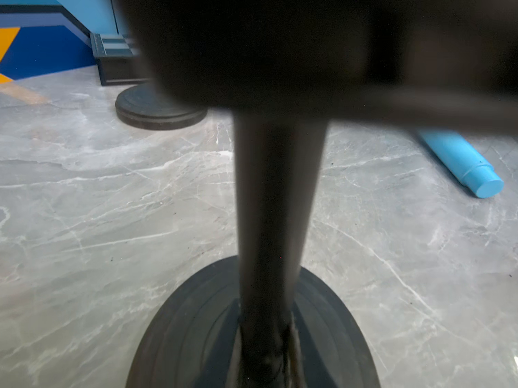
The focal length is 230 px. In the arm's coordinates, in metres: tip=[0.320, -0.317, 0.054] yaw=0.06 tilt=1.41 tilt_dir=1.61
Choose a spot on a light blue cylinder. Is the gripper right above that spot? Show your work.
Light blue cylinder: at (466, 163)
Where the gripper would land: (254, 352)
Offset right in the image ≈ 0.232 m
Offset up in the image ≈ 0.171 m
Image right, in the arm's axes = (cos(yaw), sin(yaw)) = (cos(0.06), sin(0.06)) = (0.998, 0.060)
Image up, in the arm's axes = (-sin(yaw), cos(yaw)) = (-0.060, 0.998)
Move = offset right × image right + offset up × image up = 0.232 × (0.998, 0.060) + 0.171 × (-0.060, 0.998) = (0.221, 0.185) m
Target = tip + move = (0.320, -0.317) + (0.221, 0.185) = (0.541, -0.132) m
Length of the move = √(0.221² + 0.185²) = 0.288 m
Lined up (within 0.02 m)? 0.288 ≥ 0.02, so no
